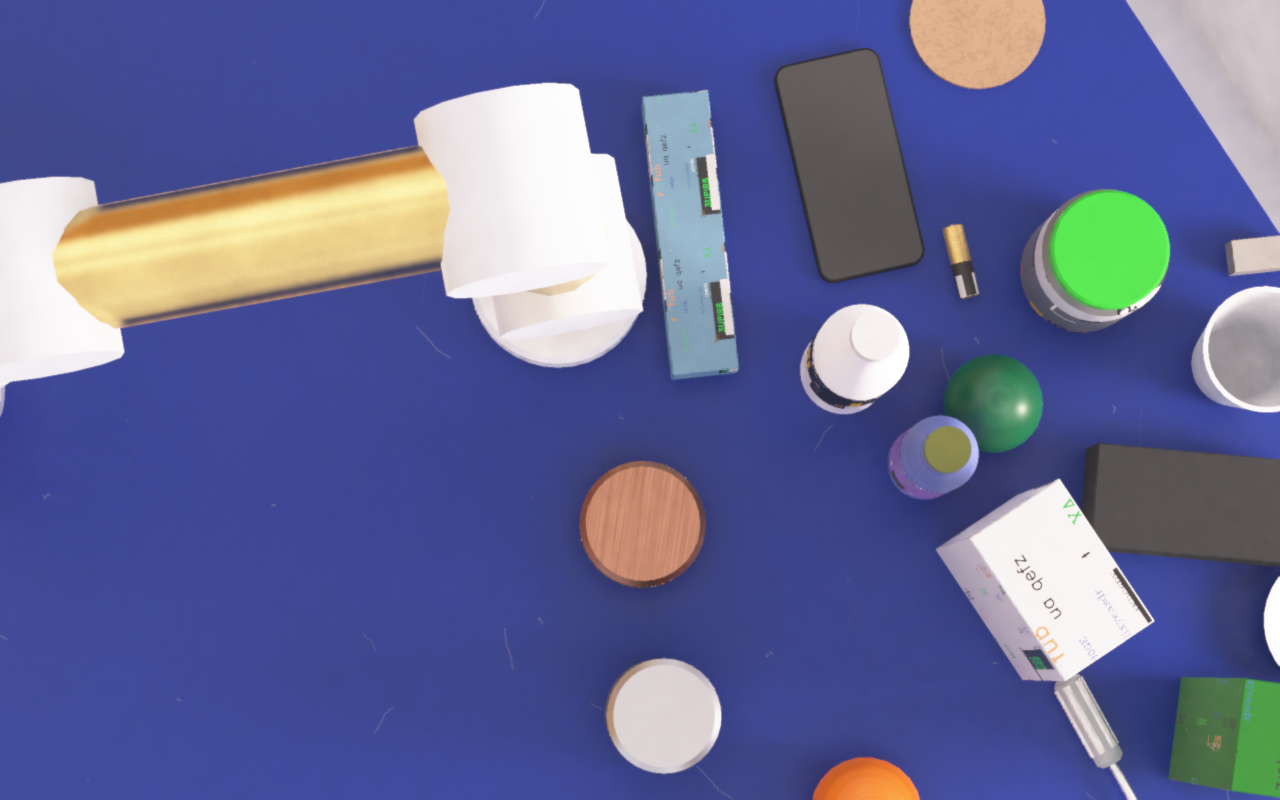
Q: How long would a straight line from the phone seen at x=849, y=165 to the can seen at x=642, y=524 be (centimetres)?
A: 29
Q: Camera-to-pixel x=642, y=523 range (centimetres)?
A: 213
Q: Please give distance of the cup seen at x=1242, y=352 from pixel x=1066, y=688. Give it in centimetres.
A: 26
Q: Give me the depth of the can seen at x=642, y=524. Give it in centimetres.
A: 213
